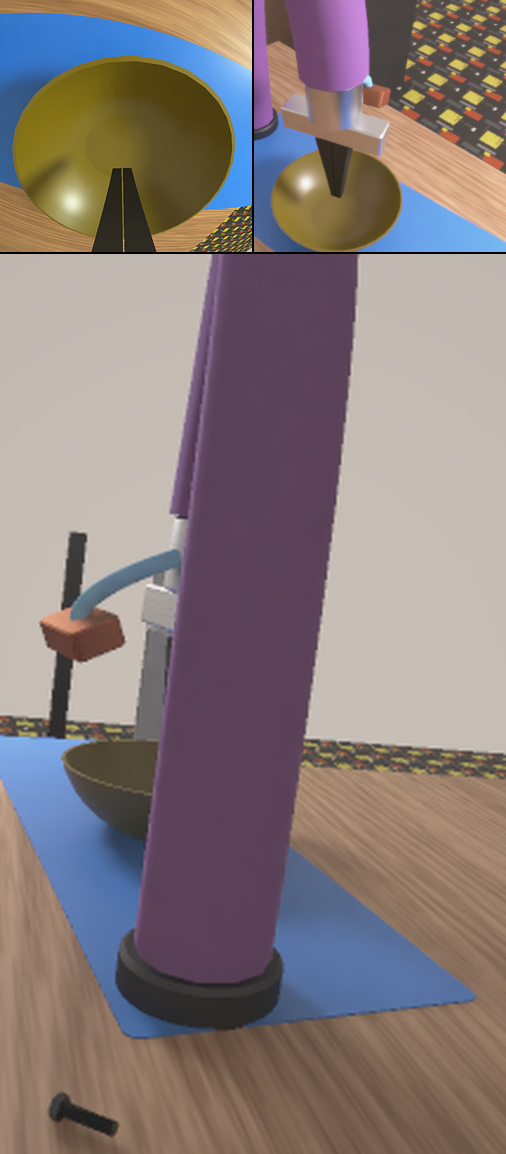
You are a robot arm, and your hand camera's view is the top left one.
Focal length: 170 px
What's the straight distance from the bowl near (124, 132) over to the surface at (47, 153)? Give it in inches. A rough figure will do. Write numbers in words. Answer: three inches
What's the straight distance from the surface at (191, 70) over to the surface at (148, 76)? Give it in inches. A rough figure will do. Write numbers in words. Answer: two inches
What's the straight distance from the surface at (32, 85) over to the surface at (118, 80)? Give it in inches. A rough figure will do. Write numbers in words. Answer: three inches
